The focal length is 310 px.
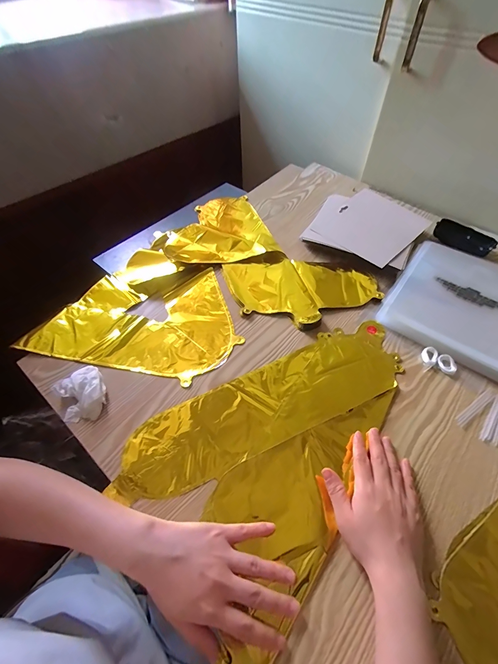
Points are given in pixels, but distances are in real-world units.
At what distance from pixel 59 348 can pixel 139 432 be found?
21.2cm

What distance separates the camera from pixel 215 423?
415 millimetres

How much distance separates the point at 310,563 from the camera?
1.059ft

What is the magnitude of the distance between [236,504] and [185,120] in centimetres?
124.5

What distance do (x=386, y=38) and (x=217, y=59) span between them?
669mm

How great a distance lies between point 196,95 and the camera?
3.510ft

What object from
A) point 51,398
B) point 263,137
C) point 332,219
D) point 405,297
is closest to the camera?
point 51,398

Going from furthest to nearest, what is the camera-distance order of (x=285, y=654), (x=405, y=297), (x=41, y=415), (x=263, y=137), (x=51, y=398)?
1. (x=263, y=137)
2. (x=41, y=415)
3. (x=405, y=297)
4. (x=51, y=398)
5. (x=285, y=654)

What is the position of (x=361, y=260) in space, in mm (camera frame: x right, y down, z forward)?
(216, -138, 594)

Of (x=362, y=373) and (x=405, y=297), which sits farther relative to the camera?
(x=405, y=297)

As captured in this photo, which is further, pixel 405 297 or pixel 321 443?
pixel 405 297

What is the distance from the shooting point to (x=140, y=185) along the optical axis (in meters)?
1.070

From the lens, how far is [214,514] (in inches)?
13.74

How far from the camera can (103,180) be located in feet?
3.164

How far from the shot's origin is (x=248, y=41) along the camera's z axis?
90.1 centimetres

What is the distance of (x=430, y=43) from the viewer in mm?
547

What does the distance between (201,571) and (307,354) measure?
11.83 inches

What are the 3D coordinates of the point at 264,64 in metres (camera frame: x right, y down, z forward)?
(0.048, -0.829, 0.957)

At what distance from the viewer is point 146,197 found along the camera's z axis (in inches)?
44.36

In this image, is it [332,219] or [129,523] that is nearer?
[129,523]

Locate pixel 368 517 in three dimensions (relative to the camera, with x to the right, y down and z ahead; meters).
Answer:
(0.124, 0.192, 0.318)

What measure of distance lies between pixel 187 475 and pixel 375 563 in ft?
0.714

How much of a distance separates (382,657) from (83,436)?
1.273 feet
